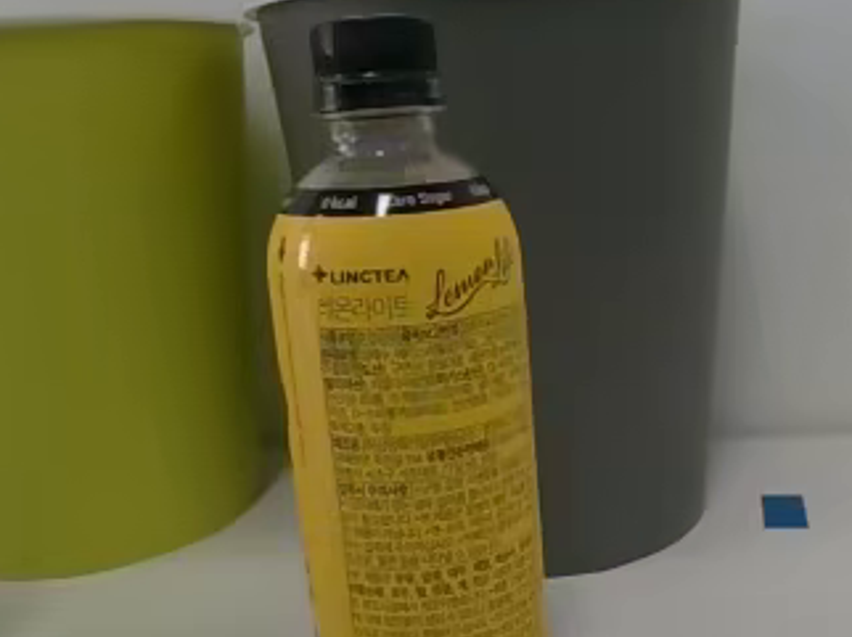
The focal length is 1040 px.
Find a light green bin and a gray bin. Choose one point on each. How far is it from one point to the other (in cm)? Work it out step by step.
Light green bin: at (72, 289), depth ~ 41.5 cm
Gray bin: at (601, 255), depth ~ 37.9 cm
Offset in the image plane ~ 21.0 cm
Depth offset = 41.5 - 37.9 = 3.6 cm
Straight-line distance = sqrt(offset in the image plane**2 + depth offset**2) = sqrt(21.0**2 + 3.6**2) = 21.3 cm
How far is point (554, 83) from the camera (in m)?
0.351
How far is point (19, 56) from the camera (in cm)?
37.7
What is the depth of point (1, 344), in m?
0.412
